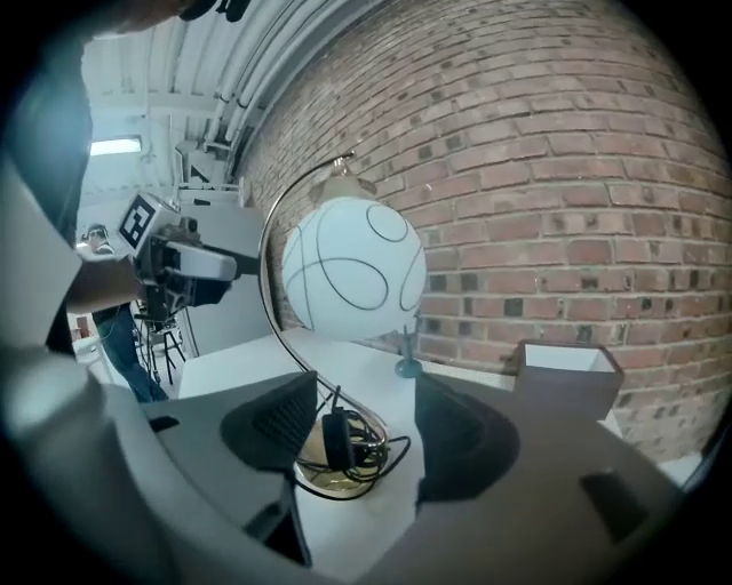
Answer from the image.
Which one is farther, camera-wise: the surface at <432, 265> or the surface at <350, 134>? Tell me briefly. the surface at <350, 134>
depth from camera for the surface at <265, 147>
I need it in millimeters. Tell me briefly. Roughly 1009 mm from the viewpoint.
Find the distance between the surface at <506, 385> and the camera. I need it in millimeters. Tell me briefly. Somewhere near 299 mm.
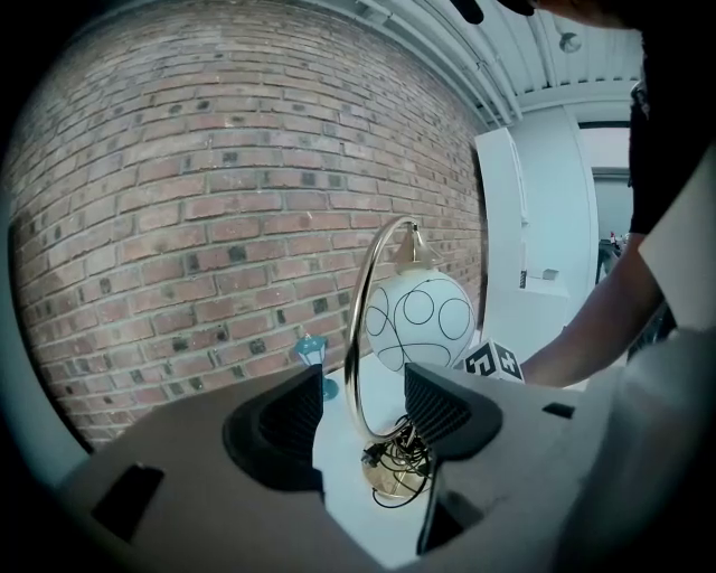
Which one is farther, camera-wise: the surface at <272, 254> or the surface at <351, 284>? Tell me briefly. the surface at <351, 284>
depth from camera for the surface at <389, 411>
I need it in millimeters. Tell me briefly. Roughly 351 mm from the viewpoint.
Find the distance between the surface at <425, 185> and the camera. I need it in millimeters. Tell me briefly. Somewhere near 668 mm.
